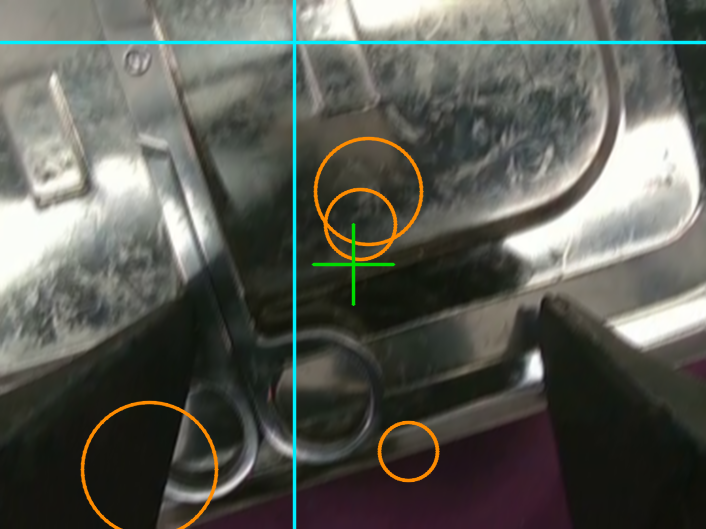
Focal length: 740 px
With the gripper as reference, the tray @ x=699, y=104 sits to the right.
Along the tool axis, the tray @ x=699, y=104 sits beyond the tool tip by 3.4 cm.
